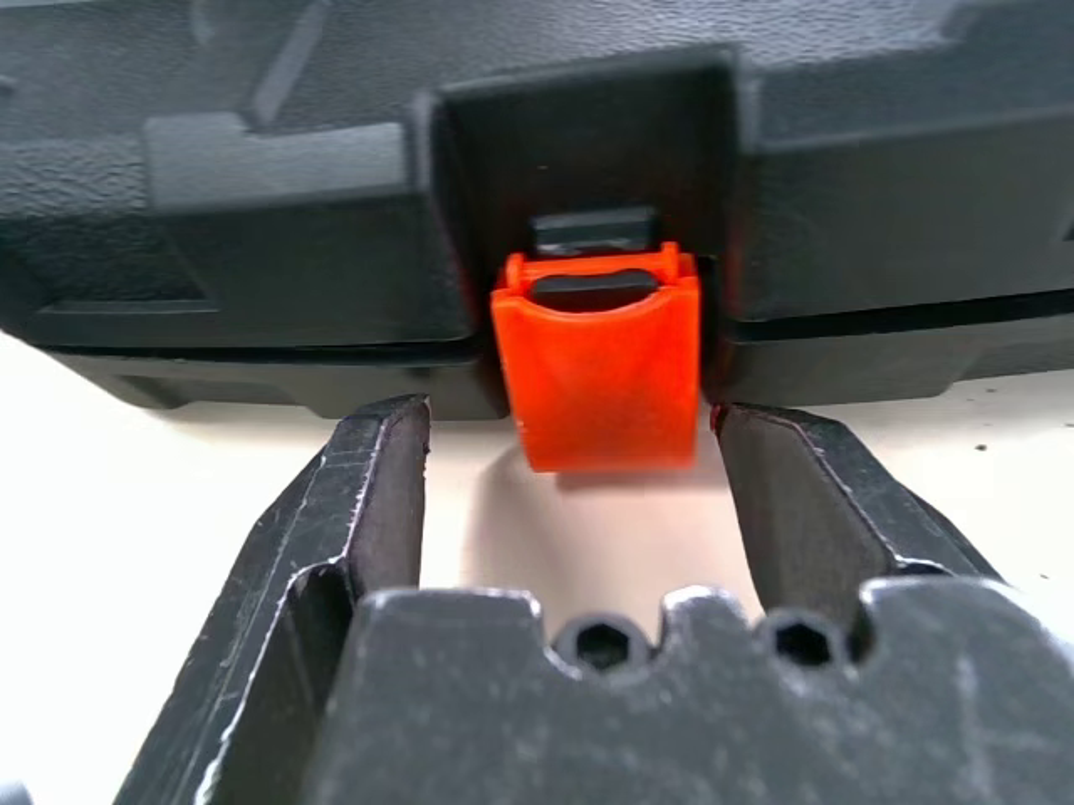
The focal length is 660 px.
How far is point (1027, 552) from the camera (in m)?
0.105
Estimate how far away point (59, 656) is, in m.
0.120
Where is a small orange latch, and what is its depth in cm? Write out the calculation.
Location: (599, 378)
Edge pixels: (502, 368), (701, 353)
Apparent size = √((701 - 502)² + (368 - 353)²) = 200 px
Actual size ≈ 2.6 cm
Distance from the camera = focal length · actual size / apparent size = 660 · 2.6 / 200 = 8.6 cm
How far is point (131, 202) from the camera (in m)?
0.083
